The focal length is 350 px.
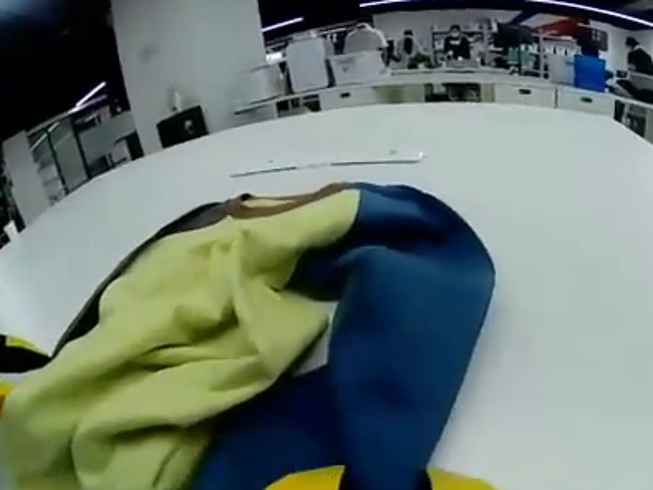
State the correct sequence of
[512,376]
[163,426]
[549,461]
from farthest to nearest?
[512,376] > [163,426] > [549,461]

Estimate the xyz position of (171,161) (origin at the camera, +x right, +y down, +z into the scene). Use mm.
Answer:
(-423, -240, 874)

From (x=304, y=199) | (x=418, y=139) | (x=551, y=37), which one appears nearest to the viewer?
(x=304, y=199)

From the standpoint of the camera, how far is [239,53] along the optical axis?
2.85 metres

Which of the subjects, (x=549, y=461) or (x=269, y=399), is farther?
(x=269, y=399)

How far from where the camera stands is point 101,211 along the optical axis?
66.4 cm

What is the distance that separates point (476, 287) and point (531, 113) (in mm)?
701

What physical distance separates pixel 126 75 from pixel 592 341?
147.80 inches

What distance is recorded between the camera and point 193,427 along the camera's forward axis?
4.74 inches

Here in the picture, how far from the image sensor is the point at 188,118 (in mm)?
2525

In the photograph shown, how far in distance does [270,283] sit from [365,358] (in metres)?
0.09

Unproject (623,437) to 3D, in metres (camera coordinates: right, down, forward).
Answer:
(0.120, 0.074, 0.087)

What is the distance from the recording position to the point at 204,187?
20.70 inches

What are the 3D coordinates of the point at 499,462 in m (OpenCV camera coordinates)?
(0.063, 0.080, 0.100)

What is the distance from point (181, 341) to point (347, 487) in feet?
0.39

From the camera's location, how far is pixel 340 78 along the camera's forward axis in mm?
2270

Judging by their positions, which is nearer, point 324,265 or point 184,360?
point 184,360

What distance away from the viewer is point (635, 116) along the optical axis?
96.18 inches

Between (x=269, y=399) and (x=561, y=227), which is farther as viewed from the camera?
(x=561, y=227)

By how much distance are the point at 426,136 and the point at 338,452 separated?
507mm

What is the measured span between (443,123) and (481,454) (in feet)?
1.98

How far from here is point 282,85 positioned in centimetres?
258.4

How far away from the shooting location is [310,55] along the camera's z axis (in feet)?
7.30
